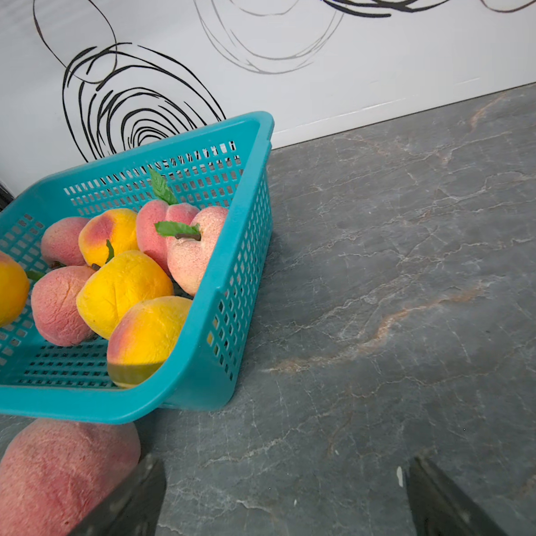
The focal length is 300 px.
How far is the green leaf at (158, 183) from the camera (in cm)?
31.5
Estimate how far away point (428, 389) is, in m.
0.192
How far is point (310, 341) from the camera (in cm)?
24.1
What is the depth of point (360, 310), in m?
0.243
